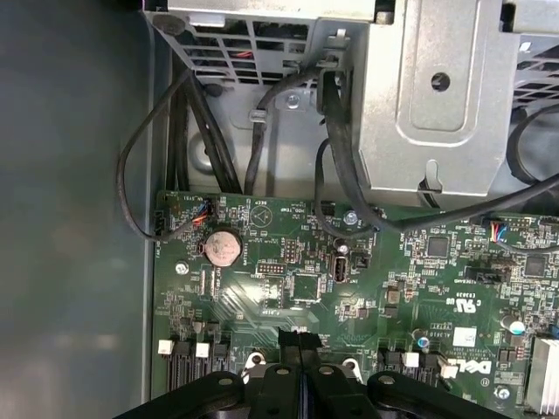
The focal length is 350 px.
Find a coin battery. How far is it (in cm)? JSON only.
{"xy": [220, 247], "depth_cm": 19.5}
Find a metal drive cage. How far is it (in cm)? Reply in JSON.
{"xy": [437, 97], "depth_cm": 11.1}
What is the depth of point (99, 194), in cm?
14.0
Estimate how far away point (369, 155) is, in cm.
11.3
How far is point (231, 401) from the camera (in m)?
0.102
